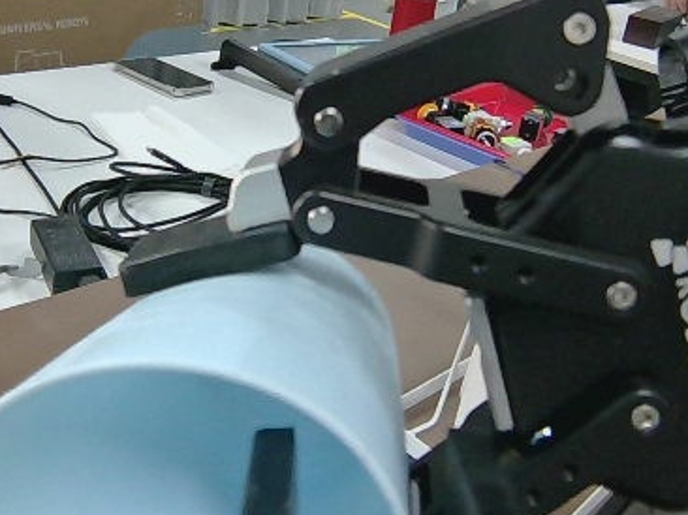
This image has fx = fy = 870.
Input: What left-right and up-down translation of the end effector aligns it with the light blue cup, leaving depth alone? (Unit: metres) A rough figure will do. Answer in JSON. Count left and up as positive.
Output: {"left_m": 0.05, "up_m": 0.00}
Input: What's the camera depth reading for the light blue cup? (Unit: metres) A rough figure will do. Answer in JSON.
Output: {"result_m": 0.16}
